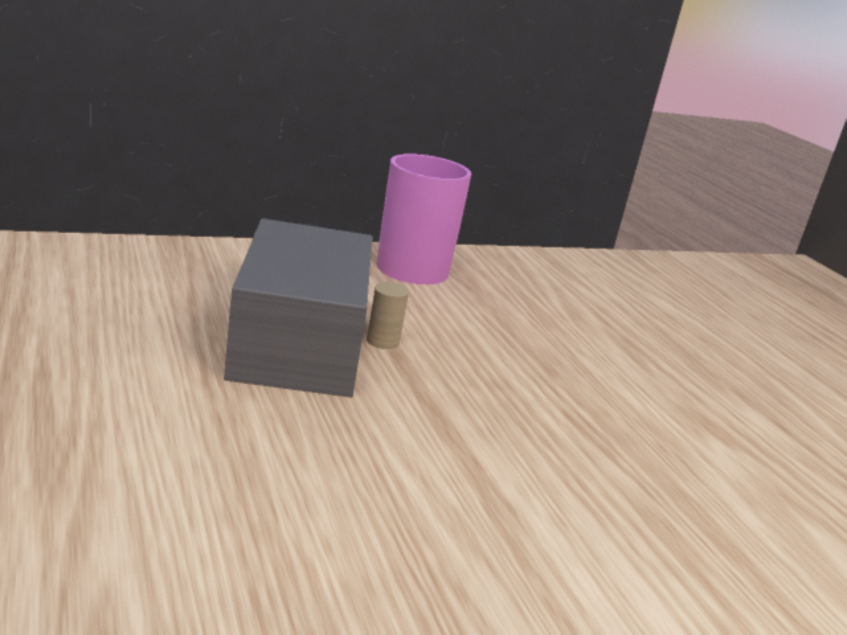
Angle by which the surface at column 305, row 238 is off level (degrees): 0°
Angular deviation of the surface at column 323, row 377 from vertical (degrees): 0°
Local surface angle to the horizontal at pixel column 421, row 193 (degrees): 89°
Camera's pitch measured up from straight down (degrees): 65°
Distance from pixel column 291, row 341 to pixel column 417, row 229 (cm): 19.0 centimetres
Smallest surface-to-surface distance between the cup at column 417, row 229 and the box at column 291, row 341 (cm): 7.1 centimetres
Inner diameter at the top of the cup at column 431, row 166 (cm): 5.4 centimetres
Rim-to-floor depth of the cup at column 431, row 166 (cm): 7.5 centimetres
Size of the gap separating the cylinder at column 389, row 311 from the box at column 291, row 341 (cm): 0.5 centimetres
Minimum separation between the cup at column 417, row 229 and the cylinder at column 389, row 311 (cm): 9.1 centimetres
